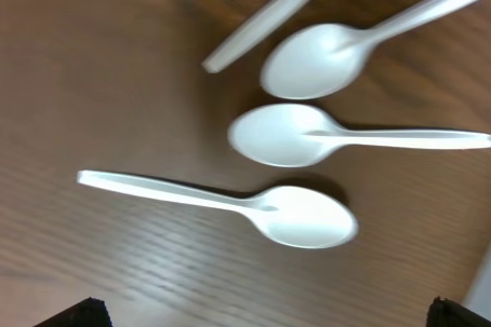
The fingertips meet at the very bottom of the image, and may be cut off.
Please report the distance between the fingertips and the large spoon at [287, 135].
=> Distance is 13.2 cm.
